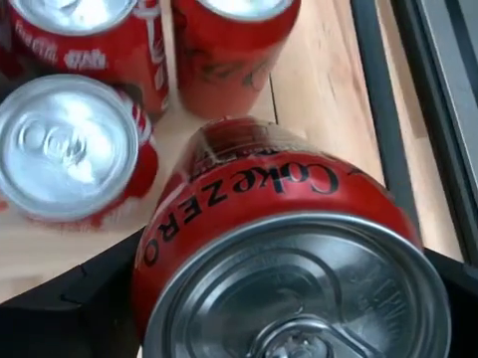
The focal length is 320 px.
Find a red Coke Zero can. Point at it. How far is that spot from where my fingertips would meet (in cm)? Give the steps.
Where the fingertips would meet: pixel (266, 235), depth ~ 10.9 cm
Red Coke Zero can: pixel (276, 249), depth ~ 6.1 cm
Ahead = object depth - fingertip depth = 6.1 - 10.9 = -4.8 cm
Right of the fingertips ~ -0.3 cm
Down from the fingertips ~ -0.5 cm
Total distance = sqrt(ahead**2 + right**2 + down**2) = sqrt((-4.8)**2 + (-0.3)**2 + (-0.5)**2) = 4.8 cm
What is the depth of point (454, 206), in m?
0.326
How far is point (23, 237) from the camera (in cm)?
25.4
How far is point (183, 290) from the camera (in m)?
0.061
